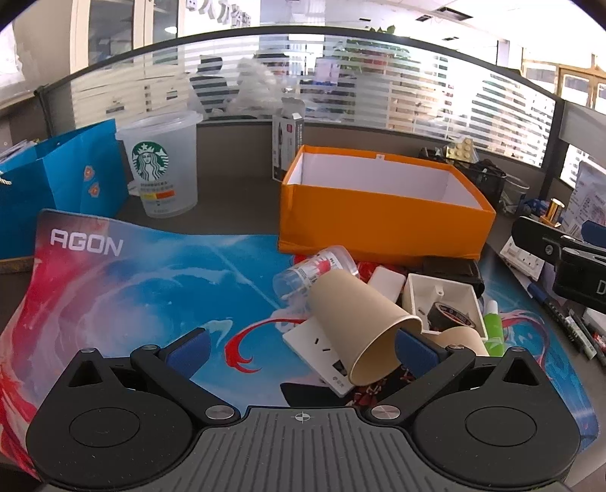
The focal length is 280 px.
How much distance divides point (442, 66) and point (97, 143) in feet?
2.301

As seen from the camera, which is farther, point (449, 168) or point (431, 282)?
point (449, 168)

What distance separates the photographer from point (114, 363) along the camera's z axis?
0.078 m

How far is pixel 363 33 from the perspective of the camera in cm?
41.8

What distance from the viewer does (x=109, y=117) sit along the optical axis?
1.753ft

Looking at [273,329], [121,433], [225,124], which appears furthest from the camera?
[225,124]

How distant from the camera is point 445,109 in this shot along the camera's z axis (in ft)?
1.622

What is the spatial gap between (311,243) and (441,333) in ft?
0.650

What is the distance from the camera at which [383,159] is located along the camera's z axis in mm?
470

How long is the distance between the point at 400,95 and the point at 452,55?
0.162 meters

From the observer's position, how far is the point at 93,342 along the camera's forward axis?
9.58 inches

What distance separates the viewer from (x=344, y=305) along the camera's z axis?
0.231 m

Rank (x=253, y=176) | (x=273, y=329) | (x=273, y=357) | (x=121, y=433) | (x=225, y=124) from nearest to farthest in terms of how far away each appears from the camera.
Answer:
(x=121, y=433)
(x=273, y=357)
(x=273, y=329)
(x=225, y=124)
(x=253, y=176)

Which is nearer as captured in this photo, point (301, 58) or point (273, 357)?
point (273, 357)

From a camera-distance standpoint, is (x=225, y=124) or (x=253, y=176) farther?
(x=253, y=176)

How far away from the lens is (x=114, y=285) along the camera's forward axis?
31.6 cm

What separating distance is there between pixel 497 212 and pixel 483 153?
14.5 cm

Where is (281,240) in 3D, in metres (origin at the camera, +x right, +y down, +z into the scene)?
(-0.029, -0.026, 0.370)

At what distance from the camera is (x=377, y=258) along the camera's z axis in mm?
368

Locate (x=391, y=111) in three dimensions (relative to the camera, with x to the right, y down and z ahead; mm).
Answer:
(185, -316, 515)

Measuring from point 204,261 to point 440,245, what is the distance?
317mm

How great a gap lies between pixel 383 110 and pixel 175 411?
61.3cm

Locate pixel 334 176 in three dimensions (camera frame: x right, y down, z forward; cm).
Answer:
(5.6, -15.4, 49.9)
